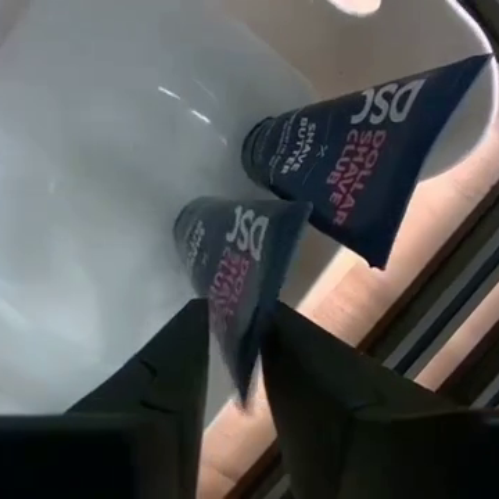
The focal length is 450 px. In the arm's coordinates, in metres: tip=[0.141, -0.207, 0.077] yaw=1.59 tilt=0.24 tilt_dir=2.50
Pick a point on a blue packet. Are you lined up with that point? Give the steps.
Blue packet: pixel (336, 154)
Going straight down, the gripper lands at: (242, 322)
Offset right in the picture ≈ 0.029 m
Offset up in the picture ≈ 0.040 m
Picture right, in the arm's axes = (cos(yaw), sin(yaw)) = (cos(1.59), sin(1.59)) = (-0.019, 1.000)
Picture up, in the arm's axes = (-sin(yaw), cos(yaw)) = (-1.000, -0.019)
Move = offset right × picture right + offset up × picture up = 0.029 × (-0.019, 1.000) + 0.040 × (-1.000, -0.019) = (-0.041, 0.028) m
Goal = tip + move = (0.141, -0.207) + (-0.041, 0.028) = (0.100, -0.179) m
Distance to move = √((-0.041)² + 0.028²) = 0.050 m
Lined up (within 0.02 m)? 0.050 ≥ 0.02, so no
